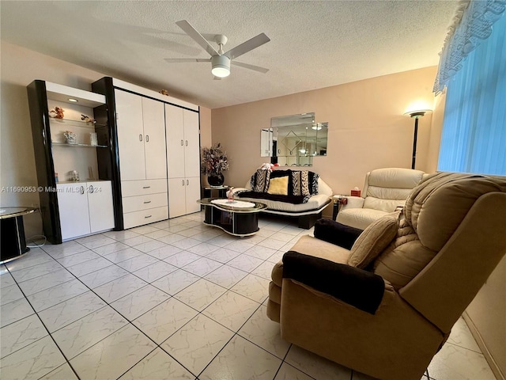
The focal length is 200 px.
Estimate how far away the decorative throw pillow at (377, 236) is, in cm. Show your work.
Opposite edges: (400, 211), (350, 266)
Actual size ≈ 41.2 cm
Size in the image = √((400 − 350)² + (266 − 211)²) = 74 px
Distance = focal length × actual size ÷ size in the image = 200 × 41.2 ÷ 74 = 111.4 cm
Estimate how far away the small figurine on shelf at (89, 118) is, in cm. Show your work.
Opposite edges: (80, 116), (96, 122)
Actual size ≈ 26.7 cm
Size in the image = √((96 − 80)² + (122 − 116)²) = 17 px
Distance = focal length × actual size ÷ size in the image = 200 × 26.7 ÷ 17 = 314.1 cm
